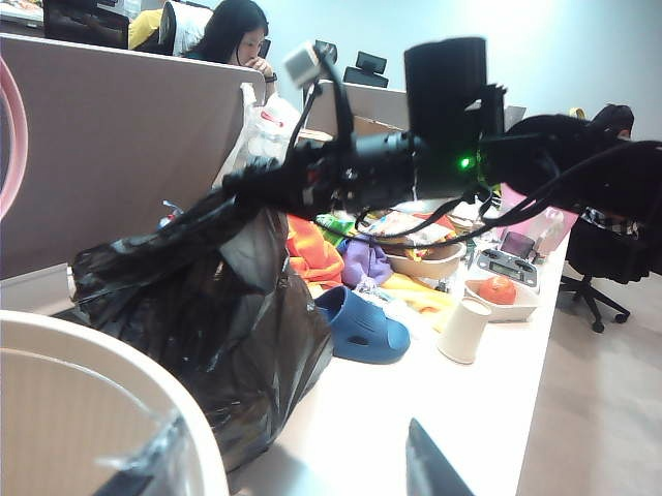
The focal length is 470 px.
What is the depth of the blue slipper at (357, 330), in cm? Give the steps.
Real span ≈ 10.6 cm
Endpoints: (339, 358), (374, 304)
Span in the image = sqrt((374 - 339)^2 + (358 - 304)^2) = 64 px
Distance = focal length * real span / span in the image = 470 * 10.6 / 64 = 77.8 cm
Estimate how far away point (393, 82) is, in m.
4.666
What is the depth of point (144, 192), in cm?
77.8
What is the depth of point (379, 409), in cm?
65.6
